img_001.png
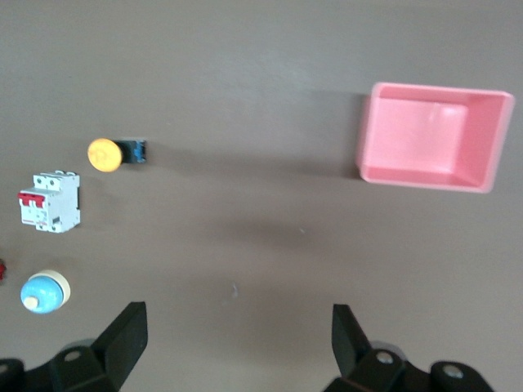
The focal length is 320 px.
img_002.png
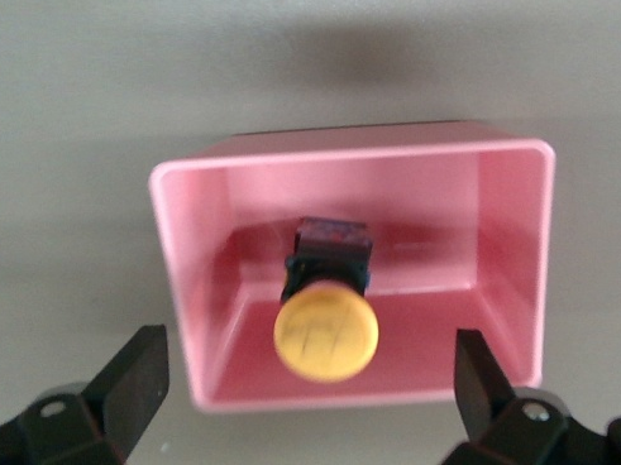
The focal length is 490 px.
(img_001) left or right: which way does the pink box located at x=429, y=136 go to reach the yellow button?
Left
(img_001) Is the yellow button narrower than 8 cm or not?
Yes
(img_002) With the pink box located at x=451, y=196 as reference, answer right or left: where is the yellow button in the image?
Left
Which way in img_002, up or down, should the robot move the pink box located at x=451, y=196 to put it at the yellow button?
Down
